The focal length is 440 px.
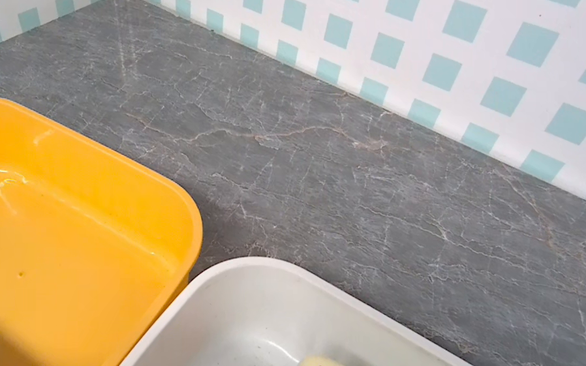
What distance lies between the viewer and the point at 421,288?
1.114 feet

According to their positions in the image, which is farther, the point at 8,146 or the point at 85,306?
the point at 8,146

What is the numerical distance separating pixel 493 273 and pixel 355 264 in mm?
104

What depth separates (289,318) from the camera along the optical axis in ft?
0.865

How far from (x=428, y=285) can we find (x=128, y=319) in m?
0.218

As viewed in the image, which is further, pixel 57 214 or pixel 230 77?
pixel 230 77

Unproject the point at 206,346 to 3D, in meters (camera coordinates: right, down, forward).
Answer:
(-0.055, 0.095, 0.263)

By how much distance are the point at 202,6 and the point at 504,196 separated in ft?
1.412

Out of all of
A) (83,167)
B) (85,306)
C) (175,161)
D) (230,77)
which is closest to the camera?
(85,306)

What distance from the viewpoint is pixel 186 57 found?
20.27 inches

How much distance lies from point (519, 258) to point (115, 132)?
0.360 m

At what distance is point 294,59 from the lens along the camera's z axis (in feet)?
1.875

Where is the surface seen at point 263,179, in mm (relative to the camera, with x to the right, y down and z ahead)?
(-29, -3, 392)

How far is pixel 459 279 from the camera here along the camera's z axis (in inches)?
13.89

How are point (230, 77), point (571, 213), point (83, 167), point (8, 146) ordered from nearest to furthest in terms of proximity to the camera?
1. point (83, 167)
2. point (8, 146)
3. point (571, 213)
4. point (230, 77)

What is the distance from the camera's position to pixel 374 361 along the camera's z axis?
248 millimetres

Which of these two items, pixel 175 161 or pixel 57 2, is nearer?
pixel 175 161

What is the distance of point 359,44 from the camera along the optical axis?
0.520 m

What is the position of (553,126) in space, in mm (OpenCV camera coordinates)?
(234, -47, 461)

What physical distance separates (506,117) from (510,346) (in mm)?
233

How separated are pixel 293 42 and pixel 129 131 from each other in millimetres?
246

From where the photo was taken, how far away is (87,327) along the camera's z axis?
0.262 meters

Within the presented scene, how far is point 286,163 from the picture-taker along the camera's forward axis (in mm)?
412
